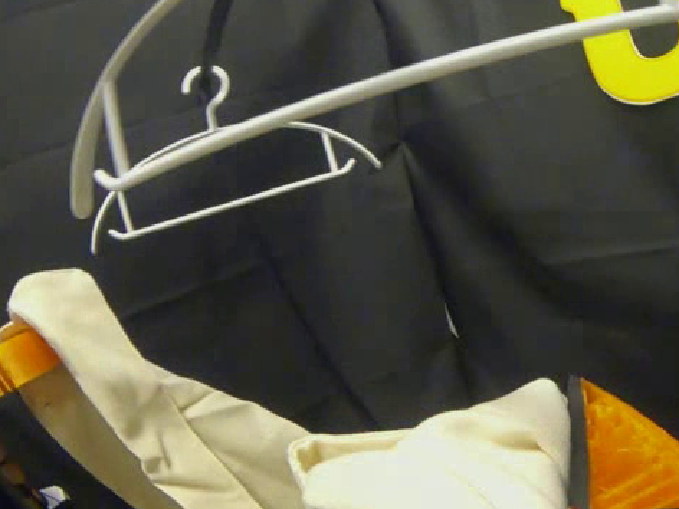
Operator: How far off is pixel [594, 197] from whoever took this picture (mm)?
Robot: about 666 millimeters
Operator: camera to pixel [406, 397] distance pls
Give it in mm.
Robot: about 982 millimeters
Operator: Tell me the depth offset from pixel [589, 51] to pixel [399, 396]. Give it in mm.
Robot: about 371 millimeters
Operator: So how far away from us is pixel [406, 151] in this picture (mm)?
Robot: about 1049 millimeters
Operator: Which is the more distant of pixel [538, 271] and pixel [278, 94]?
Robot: pixel [278, 94]
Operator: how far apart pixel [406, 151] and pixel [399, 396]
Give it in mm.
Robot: about 629 millimeters
